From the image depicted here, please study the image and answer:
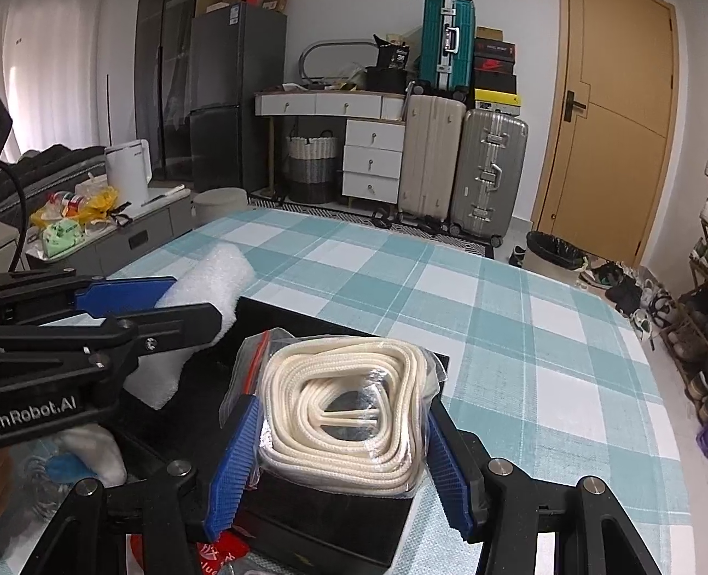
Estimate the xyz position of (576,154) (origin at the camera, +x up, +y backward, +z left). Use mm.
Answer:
(905, -1719, -1452)

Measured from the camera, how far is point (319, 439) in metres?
0.104

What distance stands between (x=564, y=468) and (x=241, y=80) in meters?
2.387

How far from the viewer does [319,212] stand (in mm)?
1980

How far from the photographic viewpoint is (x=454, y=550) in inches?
5.53

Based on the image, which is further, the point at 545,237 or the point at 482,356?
the point at 545,237

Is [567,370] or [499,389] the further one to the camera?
[567,370]

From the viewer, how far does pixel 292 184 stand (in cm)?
209.1

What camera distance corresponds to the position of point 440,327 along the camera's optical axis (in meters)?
0.326

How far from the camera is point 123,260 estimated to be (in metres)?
0.823

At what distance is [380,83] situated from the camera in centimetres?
165.1

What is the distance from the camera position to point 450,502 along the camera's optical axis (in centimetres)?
7.1

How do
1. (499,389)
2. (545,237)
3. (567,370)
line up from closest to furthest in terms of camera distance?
1. (499,389)
2. (567,370)
3. (545,237)

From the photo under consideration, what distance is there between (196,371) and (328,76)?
2.325 m

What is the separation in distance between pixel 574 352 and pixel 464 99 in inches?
66.79

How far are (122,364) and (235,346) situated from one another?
0.141 m

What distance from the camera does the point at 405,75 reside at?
1619mm

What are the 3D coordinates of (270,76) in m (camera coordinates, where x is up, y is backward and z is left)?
(1.527, -2.014, 0.572)

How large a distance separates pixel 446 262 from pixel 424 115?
1.457 m

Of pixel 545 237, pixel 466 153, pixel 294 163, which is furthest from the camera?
pixel 294 163

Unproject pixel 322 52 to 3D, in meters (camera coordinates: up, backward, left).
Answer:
(1.643, -1.913, 0.197)

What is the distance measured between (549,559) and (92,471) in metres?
0.253

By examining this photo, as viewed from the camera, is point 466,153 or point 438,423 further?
point 466,153
